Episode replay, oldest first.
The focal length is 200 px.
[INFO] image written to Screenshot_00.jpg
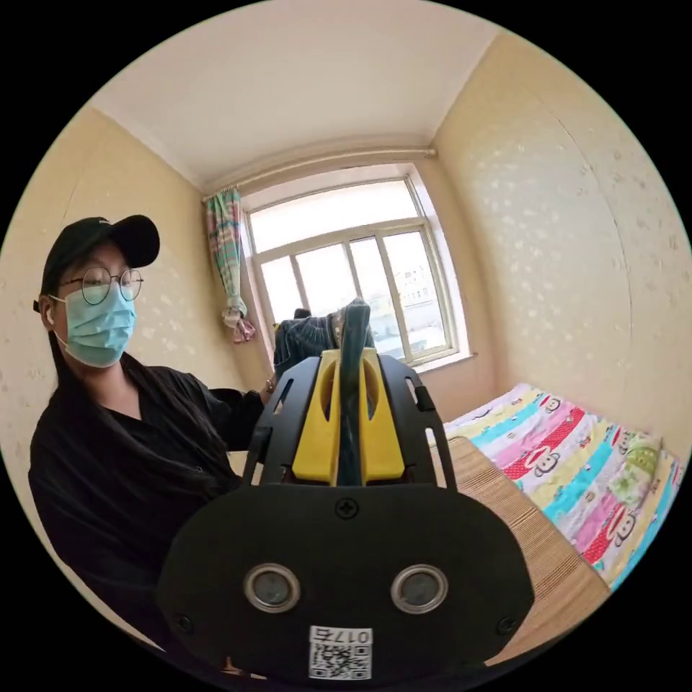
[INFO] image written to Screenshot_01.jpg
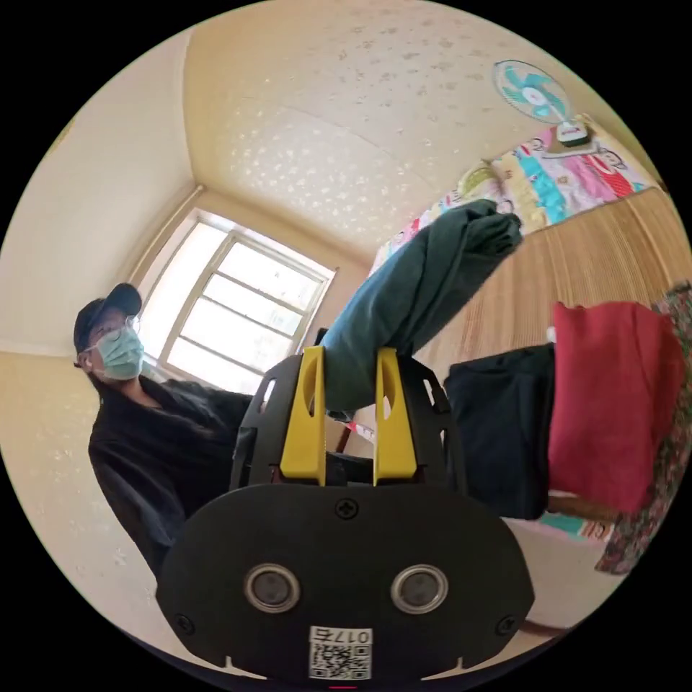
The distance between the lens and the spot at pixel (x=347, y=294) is 2.27 m.
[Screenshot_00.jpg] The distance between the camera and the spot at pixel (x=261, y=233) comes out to 1.86 m.
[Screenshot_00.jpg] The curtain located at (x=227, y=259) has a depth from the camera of 1.53 m.
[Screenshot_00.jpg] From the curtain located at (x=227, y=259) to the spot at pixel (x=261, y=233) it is 0.57 m.
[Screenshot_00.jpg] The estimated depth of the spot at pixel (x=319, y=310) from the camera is 1.95 m.
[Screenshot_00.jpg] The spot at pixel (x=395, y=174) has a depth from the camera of 1.72 m.
